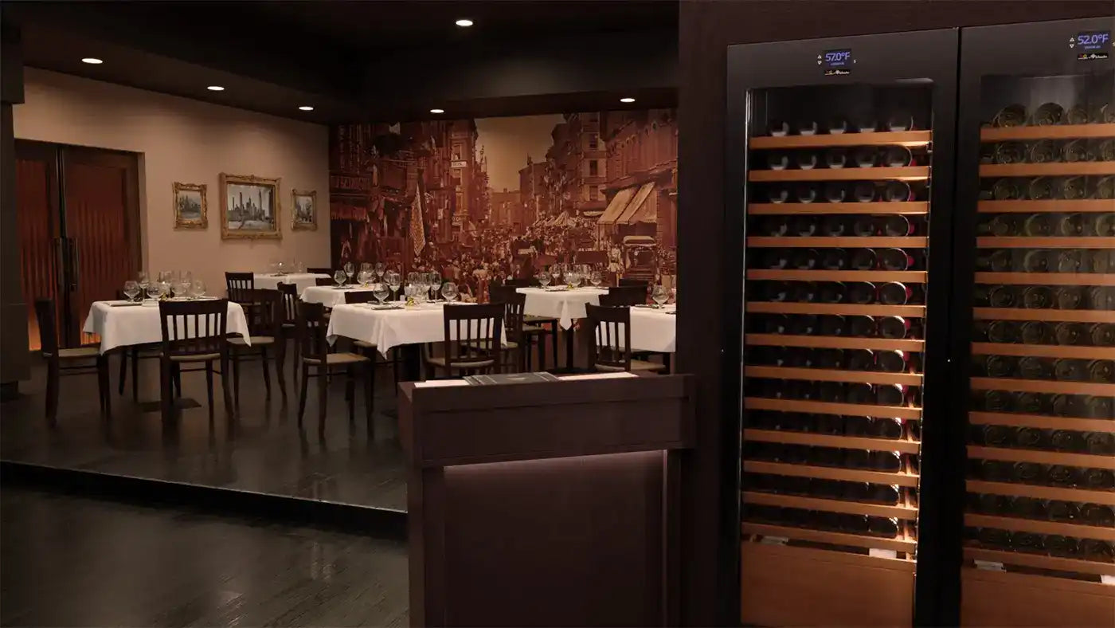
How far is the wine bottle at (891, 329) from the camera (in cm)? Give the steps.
Endpoints: (877, 327), (909, 327)
Physical span ≈ 11.2 cm
Span in the image = 909 - 877 = 32 px
Focal length ≈ 840 px
Depth = focal length · physical span / span in the image = 840 · 11.2 / 32 = 294.0 cm
